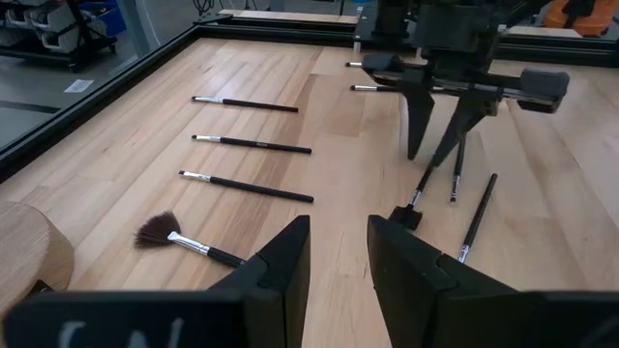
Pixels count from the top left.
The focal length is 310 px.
| the thin dark brush handle at pixel [250, 188] approach-axis distance ahead of gripper | 179 mm |
| left or right from the gripper to the thin dark brush handle at pixel [250, 188] | left |
